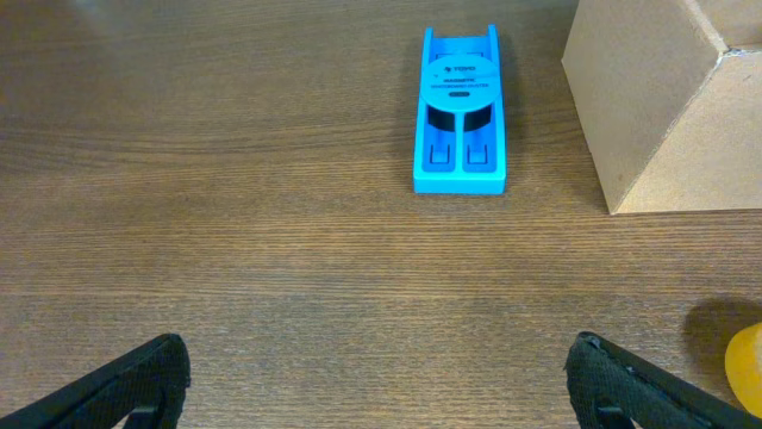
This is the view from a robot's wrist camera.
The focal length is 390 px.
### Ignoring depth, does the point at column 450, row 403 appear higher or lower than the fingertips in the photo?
Lower

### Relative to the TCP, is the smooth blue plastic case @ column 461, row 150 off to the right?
Yes

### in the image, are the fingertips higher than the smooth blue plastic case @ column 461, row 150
No

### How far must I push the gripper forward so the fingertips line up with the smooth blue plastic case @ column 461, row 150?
14.9 centimeters

